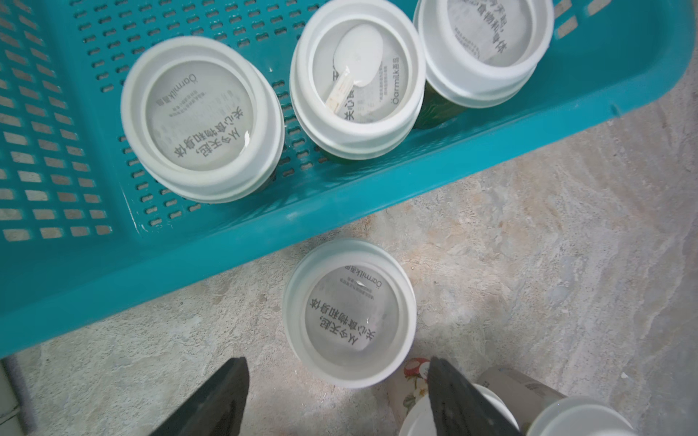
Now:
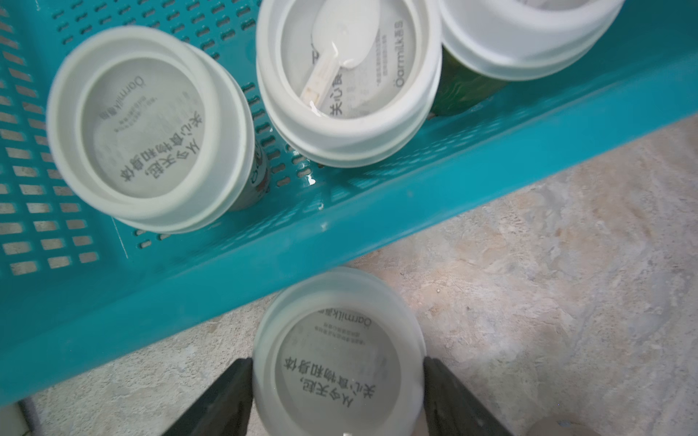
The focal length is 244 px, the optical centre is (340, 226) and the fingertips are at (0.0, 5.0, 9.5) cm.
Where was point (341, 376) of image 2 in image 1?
[352, 319]
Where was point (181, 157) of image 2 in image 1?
[225, 141]
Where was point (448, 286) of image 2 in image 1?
[420, 264]
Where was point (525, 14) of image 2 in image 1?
[478, 66]
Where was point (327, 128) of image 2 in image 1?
[345, 127]
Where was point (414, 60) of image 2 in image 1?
[407, 86]
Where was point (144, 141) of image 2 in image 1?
[194, 126]
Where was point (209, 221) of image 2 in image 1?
[245, 194]
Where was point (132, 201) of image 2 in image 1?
[188, 172]
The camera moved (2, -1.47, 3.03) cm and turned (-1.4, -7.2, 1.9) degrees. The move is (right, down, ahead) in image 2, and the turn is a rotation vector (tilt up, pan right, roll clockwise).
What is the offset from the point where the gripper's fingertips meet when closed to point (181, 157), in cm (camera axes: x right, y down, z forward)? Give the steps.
In image 1: (225, 141)
Lens distortion: small
Without the rotation = (225, 141) rotated by (1.4, 7.2, -1.9) degrees = (257, 142)
Shift in x = 257 - 181 = 76 px
Pixels from centre = 257 - 340 = -83 px
Depth = (focal length * move right - pixels from centre * move ahead) / shift = (244 * 2 - (-83) * 3.03) / 76 = (488 - (-251.49)) / 76 = 739.49 / 76 = 9.7 cm
Right of the camera: about -6.3 cm
Down from the camera: about -2.6 cm
From the fingertips = (right, down, depth) - fingertips = (-6.3, -2.6, 9.7) - (0.0, 5.0, 9.5) = (-6.3, -7.6, 0.2) cm
Between the fingers? no
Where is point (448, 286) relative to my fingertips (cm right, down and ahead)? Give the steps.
In image 1: (420, 264)
Lens distortion: small
Without the rotation = (420, 264) rotated by (1.4, 7.2, -1.9) degrees = (456, 256)
Shift in y = 256 - 286 = -30 px
Pixels from centre = 256 - 226 = 30 px
Depth = (focal length * move down - pixels from centre * move ahead) / shift = (244 * (-1.47) - 30 * 3.03) / (-30) = (-358.68 - 90.9) / (-30) = -449.58 / (-30) = 15.0 cm
Right of the camera: about 6.6 cm
Down from the camera: about 3.5 cm
From the fingertips = (right, down, depth) - fingertips = (6.6, 3.5, 15.0) - (0.0, 5.0, 9.5) = (6.6, -1.5, 5.5) cm
Between the fingers? no
